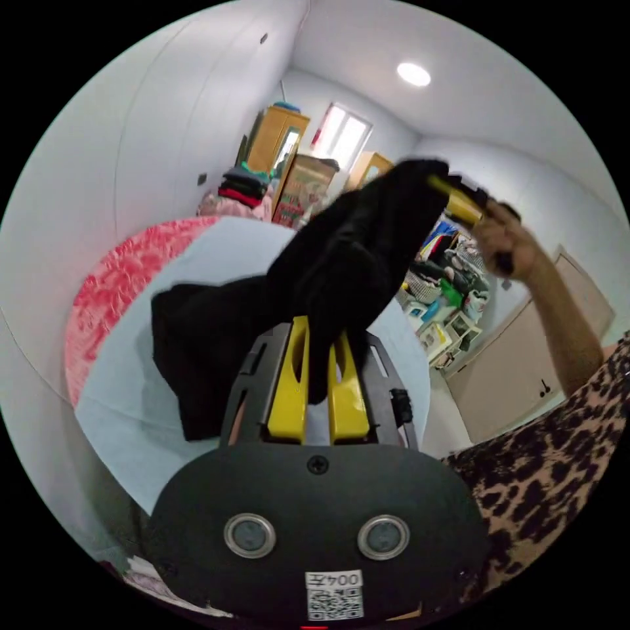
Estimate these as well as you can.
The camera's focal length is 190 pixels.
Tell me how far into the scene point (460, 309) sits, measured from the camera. 1715 millimeters
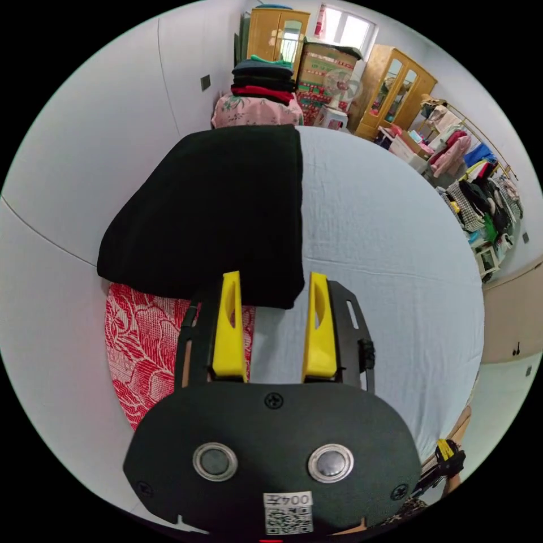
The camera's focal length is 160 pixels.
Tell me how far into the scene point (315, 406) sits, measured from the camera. 44 millimeters
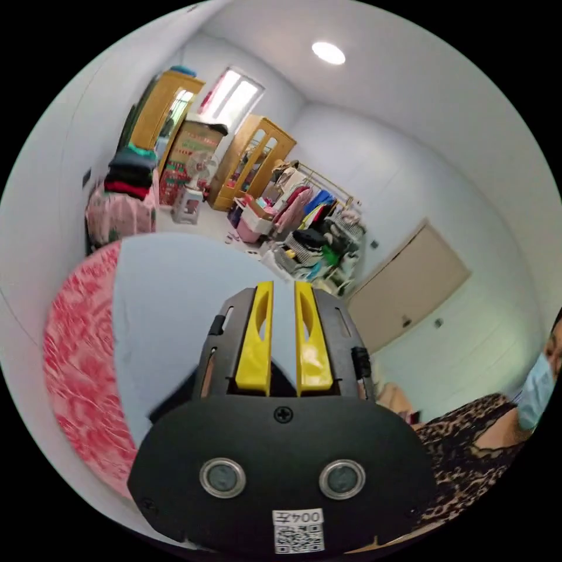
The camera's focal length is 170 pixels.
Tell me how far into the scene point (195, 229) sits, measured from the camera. 2212 millimeters
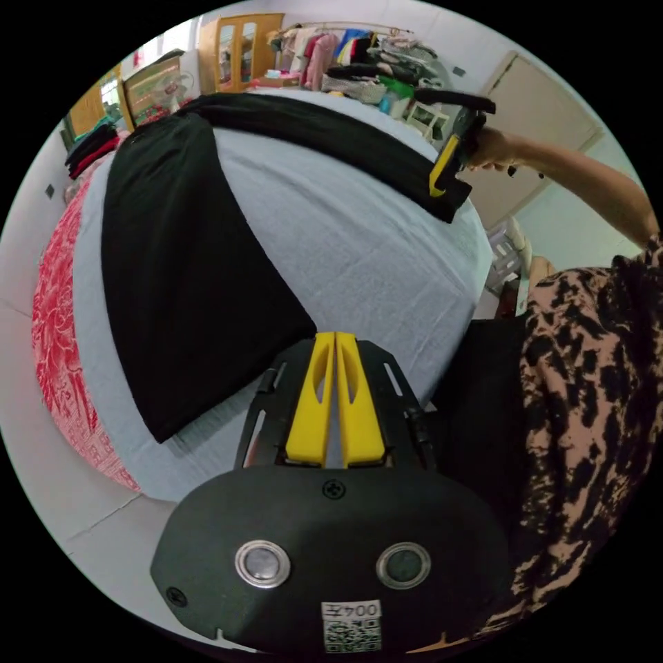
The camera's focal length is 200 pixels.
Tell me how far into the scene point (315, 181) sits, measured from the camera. 262 millimeters
